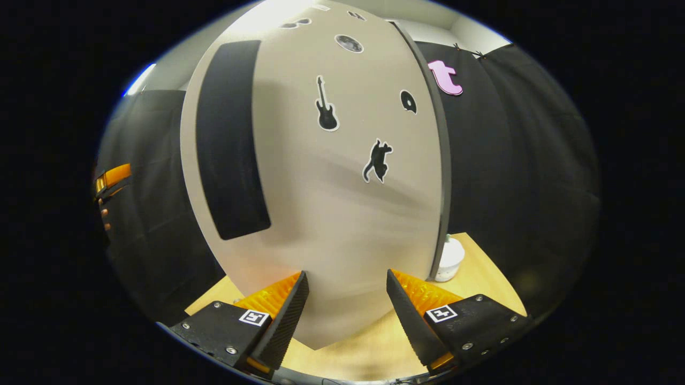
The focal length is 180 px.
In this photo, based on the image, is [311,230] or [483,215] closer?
[311,230]

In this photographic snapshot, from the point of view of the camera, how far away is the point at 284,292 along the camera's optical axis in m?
0.104

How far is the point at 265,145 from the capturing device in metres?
0.110

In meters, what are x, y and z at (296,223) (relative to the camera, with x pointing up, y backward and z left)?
(-0.025, -0.135, 0.039)

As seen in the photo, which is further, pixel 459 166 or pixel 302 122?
pixel 459 166

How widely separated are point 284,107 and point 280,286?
15.8 centimetres

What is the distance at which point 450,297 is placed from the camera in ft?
0.251

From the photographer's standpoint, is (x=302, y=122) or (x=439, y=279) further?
(x=439, y=279)

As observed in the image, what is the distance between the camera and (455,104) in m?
0.692

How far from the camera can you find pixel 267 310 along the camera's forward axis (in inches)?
2.93

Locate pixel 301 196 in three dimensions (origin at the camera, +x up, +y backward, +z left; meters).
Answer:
(0.000, -0.133, 0.034)

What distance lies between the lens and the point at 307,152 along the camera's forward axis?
0.128 meters

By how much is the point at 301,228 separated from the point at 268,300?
7.3 cm

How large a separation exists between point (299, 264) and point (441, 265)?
1.606ft

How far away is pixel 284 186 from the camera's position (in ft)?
0.407

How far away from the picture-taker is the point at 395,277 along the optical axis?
12.5 centimetres

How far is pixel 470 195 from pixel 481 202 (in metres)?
0.107

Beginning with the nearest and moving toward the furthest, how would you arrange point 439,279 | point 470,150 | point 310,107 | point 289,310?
point 289,310
point 310,107
point 439,279
point 470,150

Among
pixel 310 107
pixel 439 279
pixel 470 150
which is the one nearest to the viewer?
pixel 310 107

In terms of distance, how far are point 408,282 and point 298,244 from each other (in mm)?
98

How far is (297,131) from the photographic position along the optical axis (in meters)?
0.121

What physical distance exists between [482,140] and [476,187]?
1.076 feet

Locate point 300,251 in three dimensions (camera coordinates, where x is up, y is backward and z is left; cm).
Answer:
(-5.5, -14.1, 3.8)
